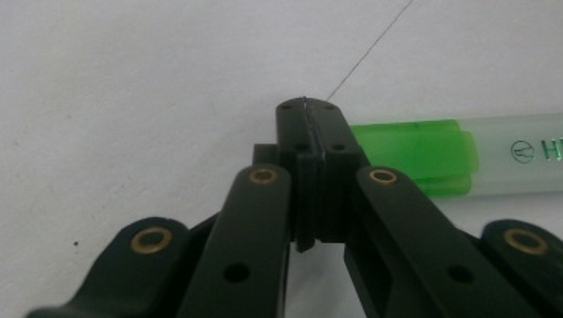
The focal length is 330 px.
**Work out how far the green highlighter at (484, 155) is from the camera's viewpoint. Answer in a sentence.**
The scene depth at the green highlighter at (484, 155) is 98mm.

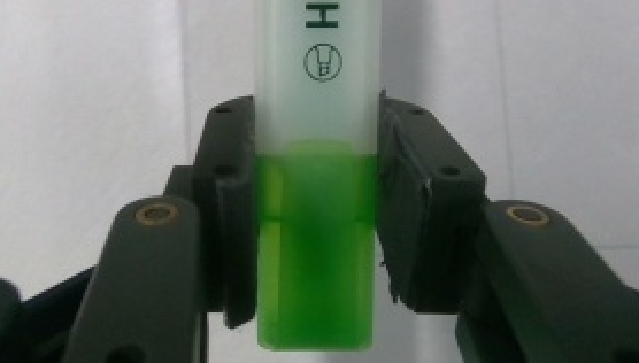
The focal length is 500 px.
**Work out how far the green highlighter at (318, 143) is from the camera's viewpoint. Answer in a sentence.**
The scene depth at the green highlighter at (318, 143) is 90mm.

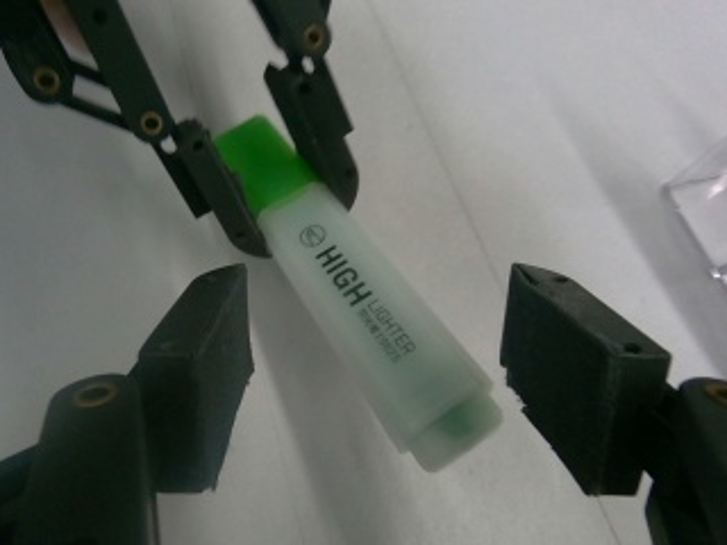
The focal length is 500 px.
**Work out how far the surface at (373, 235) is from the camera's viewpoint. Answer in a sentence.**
The scene depth at the surface at (373, 235) is 186mm.

